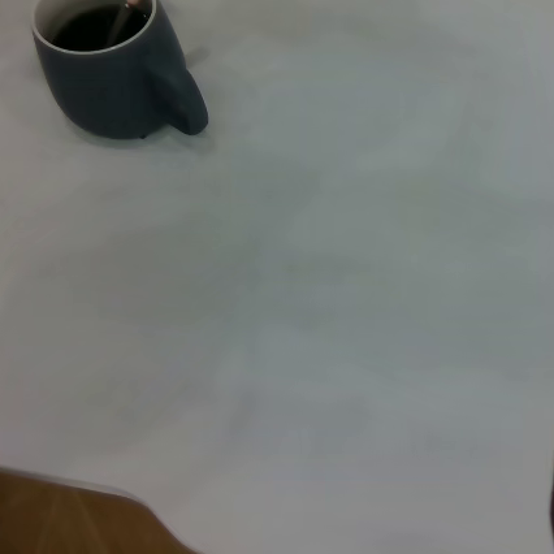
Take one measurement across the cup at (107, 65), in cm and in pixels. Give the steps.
Real size ≈ 9.0 cm
Endpoints: (51, 89), (176, 36)
Size in pixels = √((176 - 51)² + (89 - 36)²) = 136 px
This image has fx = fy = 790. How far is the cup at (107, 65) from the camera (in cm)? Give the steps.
Depth = focal length · real size / size in pixels = 790 · 9.0 / 136 = 52.3 cm
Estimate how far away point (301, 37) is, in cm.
64.0
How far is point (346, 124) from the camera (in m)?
0.596
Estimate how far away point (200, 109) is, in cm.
56.0
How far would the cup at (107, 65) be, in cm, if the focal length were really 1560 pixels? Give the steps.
Depth = focal length · real size / size in pixels = 1560 · 9.0 / 136 = 103.2 cm
